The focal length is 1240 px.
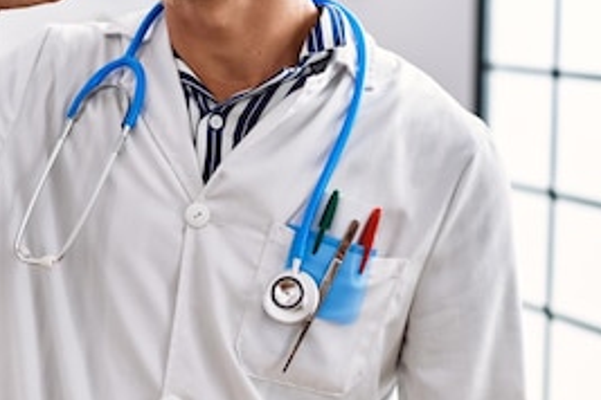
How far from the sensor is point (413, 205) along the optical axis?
131 cm

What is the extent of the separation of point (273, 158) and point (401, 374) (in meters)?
0.28

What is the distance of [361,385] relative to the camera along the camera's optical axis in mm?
1297

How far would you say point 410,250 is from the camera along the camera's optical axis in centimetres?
130

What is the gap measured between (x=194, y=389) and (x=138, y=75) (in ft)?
1.11

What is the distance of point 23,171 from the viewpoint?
1.31 m

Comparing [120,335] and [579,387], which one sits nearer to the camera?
[120,335]

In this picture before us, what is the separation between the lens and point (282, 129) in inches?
51.6

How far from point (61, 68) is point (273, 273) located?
1.10ft

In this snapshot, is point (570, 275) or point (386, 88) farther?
point (570, 275)

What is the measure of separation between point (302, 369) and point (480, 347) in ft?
0.64

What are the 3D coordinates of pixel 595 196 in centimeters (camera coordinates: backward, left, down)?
(-273, -64, -1)

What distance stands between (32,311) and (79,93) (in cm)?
24

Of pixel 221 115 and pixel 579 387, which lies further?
pixel 579 387

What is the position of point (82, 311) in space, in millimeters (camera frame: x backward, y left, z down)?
(-1276, 225, 115)

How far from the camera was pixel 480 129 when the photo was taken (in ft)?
4.48

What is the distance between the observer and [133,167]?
4.25 feet

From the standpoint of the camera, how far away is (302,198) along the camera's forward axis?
130 centimetres

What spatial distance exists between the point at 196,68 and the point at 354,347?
0.35 meters

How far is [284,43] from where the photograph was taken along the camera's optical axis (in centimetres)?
139

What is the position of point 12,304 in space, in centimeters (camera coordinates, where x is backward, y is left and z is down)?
(-128, 30, 11)
